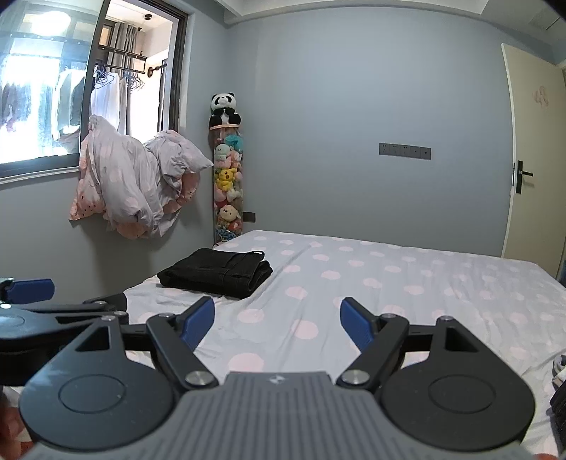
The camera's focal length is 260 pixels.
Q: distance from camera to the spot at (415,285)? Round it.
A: 3 ft
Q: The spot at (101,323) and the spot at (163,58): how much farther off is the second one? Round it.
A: 7 ft
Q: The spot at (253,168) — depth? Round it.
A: 7 ft
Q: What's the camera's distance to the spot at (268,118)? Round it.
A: 7 ft
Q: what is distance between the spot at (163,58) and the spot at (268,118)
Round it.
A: 6 ft
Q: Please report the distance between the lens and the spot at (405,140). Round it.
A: 6 ft
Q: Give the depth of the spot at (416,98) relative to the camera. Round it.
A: 5 ft
